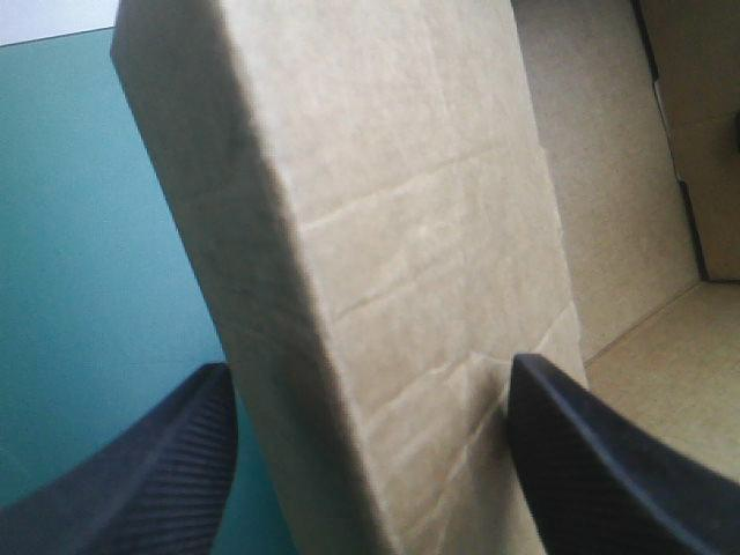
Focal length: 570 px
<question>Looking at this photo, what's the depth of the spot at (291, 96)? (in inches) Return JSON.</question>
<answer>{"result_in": 3.4}</answer>
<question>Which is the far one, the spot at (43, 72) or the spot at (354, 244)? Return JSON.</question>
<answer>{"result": "spot at (43, 72)"}</answer>
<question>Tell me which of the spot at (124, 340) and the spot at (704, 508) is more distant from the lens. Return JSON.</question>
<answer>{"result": "spot at (124, 340)"}</answer>
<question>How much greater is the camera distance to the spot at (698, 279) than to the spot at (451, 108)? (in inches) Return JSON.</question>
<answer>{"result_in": 9.7}</answer>
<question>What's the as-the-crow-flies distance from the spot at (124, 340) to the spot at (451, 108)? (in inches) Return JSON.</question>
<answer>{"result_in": 12.3}</answer>
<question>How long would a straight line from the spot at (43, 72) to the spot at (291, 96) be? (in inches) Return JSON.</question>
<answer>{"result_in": 15.6}</answer>
